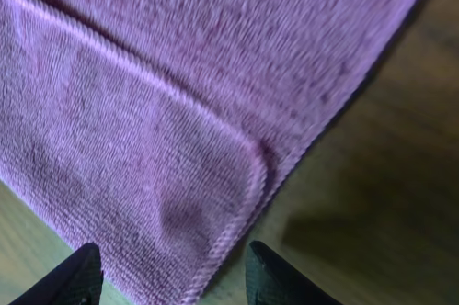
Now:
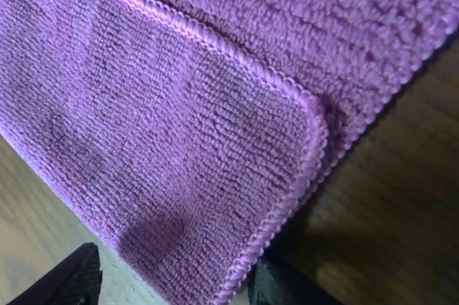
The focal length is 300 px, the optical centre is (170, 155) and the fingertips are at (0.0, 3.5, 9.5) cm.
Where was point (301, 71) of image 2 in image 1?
[246, 119]
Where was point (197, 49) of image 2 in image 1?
[163, 96]
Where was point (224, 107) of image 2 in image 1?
[187, 146]
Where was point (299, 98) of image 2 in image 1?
[245, 141]
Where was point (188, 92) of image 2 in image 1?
[156, 132]
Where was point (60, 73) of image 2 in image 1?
[41, 107]
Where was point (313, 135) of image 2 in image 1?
[255, 171]
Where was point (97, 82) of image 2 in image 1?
[77, 117]
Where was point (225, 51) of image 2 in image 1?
[186, 100]
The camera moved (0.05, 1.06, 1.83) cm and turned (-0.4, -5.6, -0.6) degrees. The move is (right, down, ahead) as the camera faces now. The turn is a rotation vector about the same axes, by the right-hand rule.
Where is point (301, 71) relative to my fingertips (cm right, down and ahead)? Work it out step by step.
In image 1: (246, 119)
Lens distortion: small
Without the rotation = (246, 119) rotated by (0.4, 5.6, 0.6) degrees = (279, 117)
Shift in y = 117 - 71 = 46 px
Pixels from centre = 117 - 155 = -38 px
Depth = (focal length * move down - pixels from centre * move ahead) / shift = (300 * 1.06 - (-38) * 1.83) / 46 = (318 - (-69.54)) / 46 = 387.54 / 46 = 8.4 cm
Right of the camera = (x - centre x) * depth / focal length = (301 - 170) * 8.4 / 300 = 3.7 cm
Down from the camera = (y - centre y) * depth / focal length = (71 - 155) * 8.4 / 300 = -2.4 cm
Offset = (right, down, depth) - fingertips = (3.7, -2.4, 8.4) - (0.0, 3.5, 9.5) = (3.7, -5.9, -1.1) cm
Would closing now pinch that exact spot? no
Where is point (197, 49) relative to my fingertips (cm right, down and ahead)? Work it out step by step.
In image 1: (163, 96)
Lens distortion: small
Without the rotation = (163, 96) rotated by (0.4, 5.6, 0.6) degrees = (193, 94)
Shift in y = 94 - 49 = 45 px
Pixels from centre = 94 - 155 = -61 px
Depth = (focal length * move down - pixels from centre * move ahead) / shift = (300 * 1.06 - (-61) * 1.83) / 45 = (318 - (-111.63)) / 45 = 429.63 / 45 = 9.5 cm
Right of the camera = (x - centre x) * depth / focal length = (197 - 170) * 9.5 / 300 = 0.9 cm
Down from the camera = (y - centre y) * depth / focal length = (49 - 155) * 9.5 / 300 = -3.4 cm
Offset = (right, down, depth) - fingertips = (0.9, -3.4, 9.5) - (0.0, 3.5, 9.5) = (0.9, -6.9, 0.0) cm
Would closing now pinch that exact spot? no
